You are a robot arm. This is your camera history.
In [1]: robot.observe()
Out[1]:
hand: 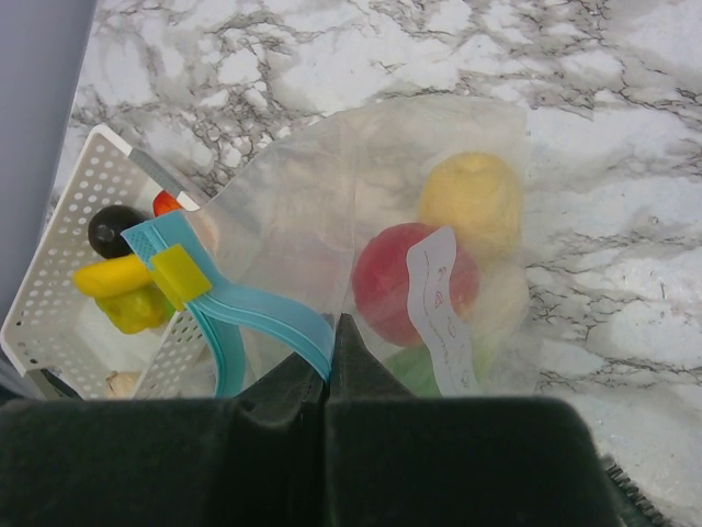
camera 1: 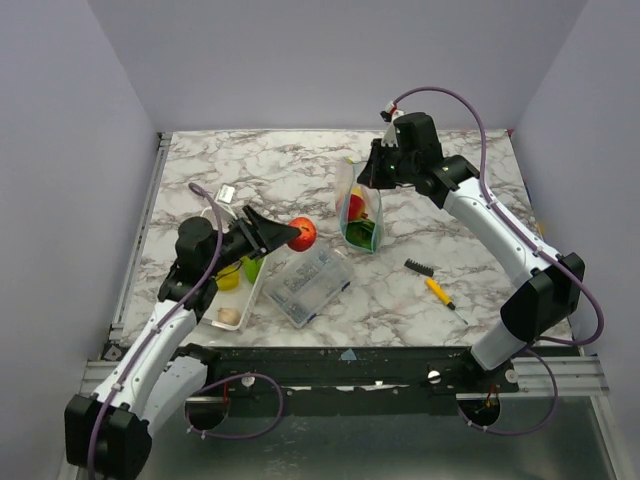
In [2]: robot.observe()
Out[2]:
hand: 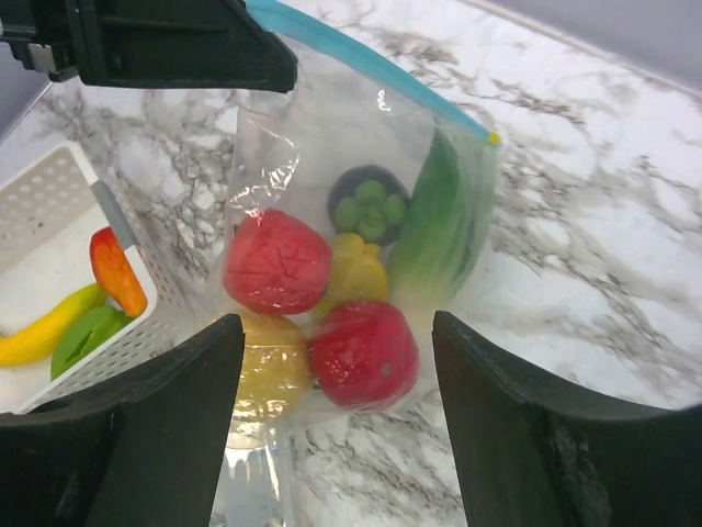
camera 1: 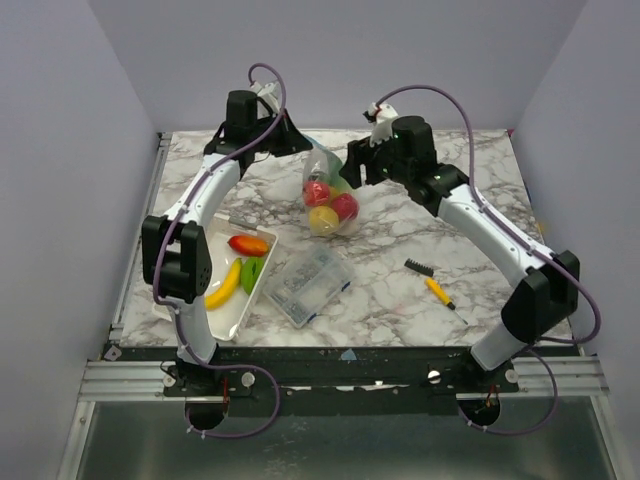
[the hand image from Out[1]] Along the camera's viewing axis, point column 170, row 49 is 20.1 inches out.
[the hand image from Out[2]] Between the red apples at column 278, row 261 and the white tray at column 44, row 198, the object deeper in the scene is the white tray.
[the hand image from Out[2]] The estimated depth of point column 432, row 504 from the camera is 13.9 inches.
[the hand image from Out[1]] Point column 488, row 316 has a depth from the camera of 13.9 inches.
